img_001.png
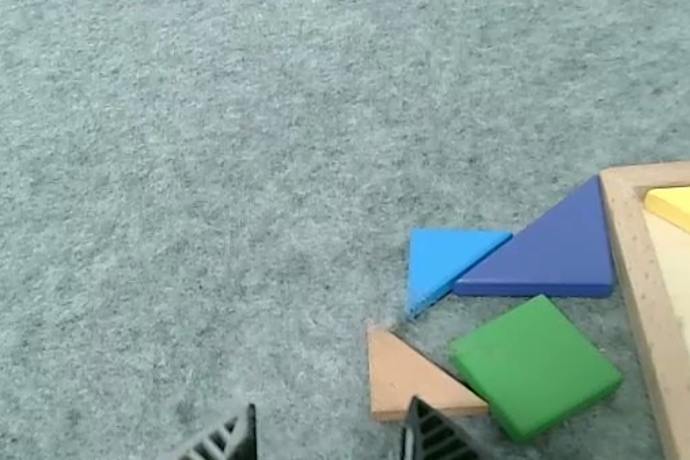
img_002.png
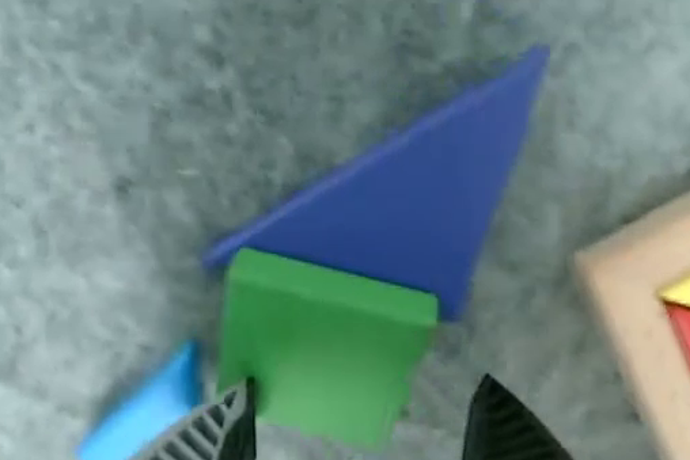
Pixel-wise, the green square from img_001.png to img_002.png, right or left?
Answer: Left
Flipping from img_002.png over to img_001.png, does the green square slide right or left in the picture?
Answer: Right
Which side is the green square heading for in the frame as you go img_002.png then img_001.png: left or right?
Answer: Right
